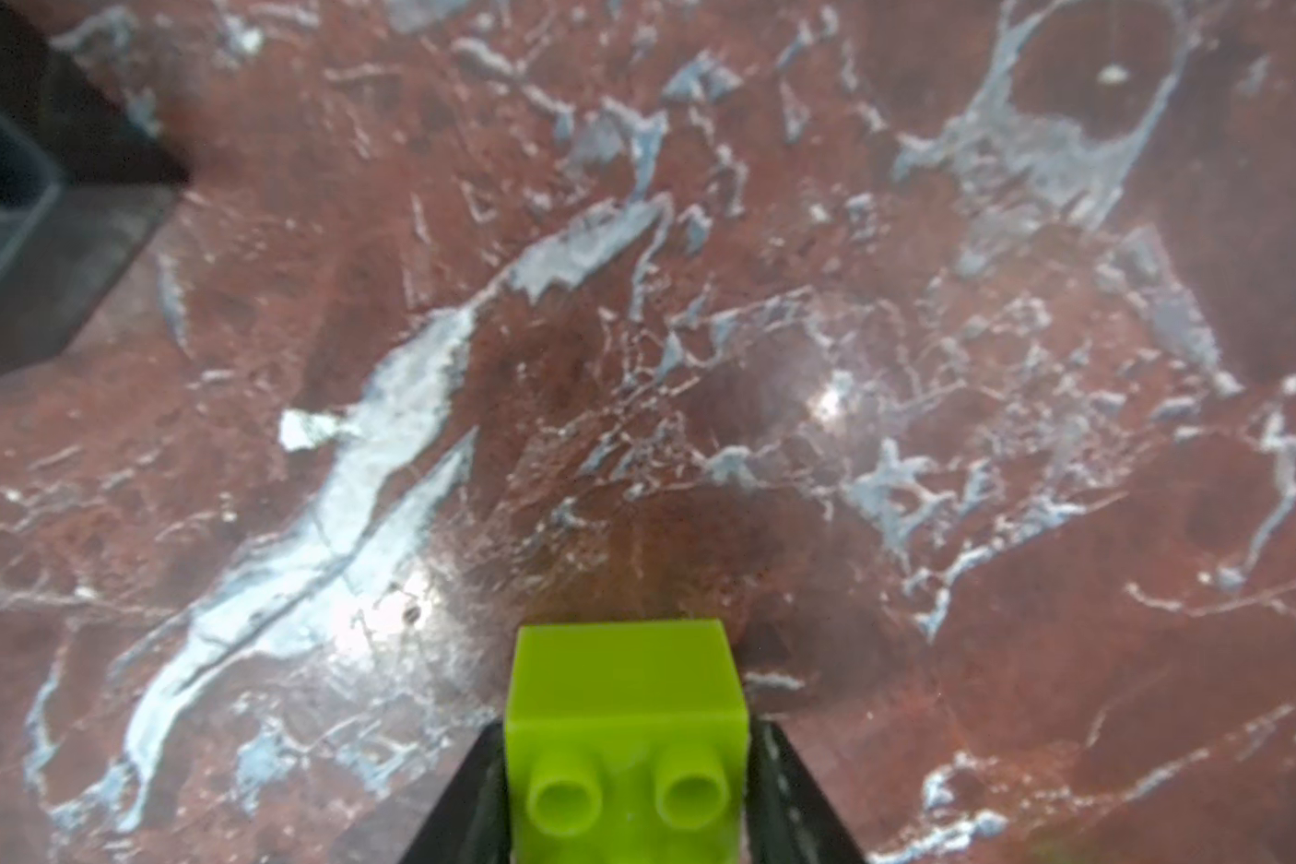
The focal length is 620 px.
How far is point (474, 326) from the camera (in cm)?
8.4
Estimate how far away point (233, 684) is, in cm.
9.8
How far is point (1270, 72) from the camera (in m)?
0.080
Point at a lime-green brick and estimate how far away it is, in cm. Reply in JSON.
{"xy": [627, 704], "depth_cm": 8.2}
